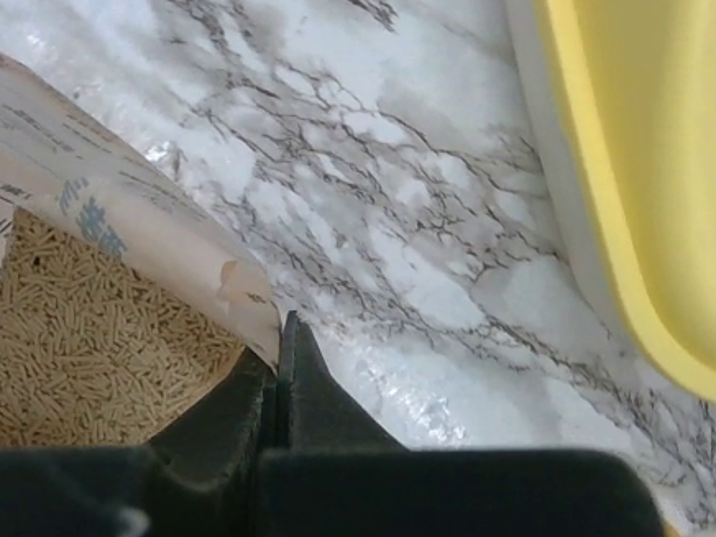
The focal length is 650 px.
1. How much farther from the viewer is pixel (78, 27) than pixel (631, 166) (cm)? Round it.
roughly 5cm
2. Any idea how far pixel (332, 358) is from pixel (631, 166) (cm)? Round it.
roughly 16cm
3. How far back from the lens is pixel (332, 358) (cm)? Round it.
roughly 33cm
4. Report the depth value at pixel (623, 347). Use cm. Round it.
roughly 36cm
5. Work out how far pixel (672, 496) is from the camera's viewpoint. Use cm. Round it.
roughly 36cm
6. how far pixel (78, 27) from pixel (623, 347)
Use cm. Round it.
roughly 33cm
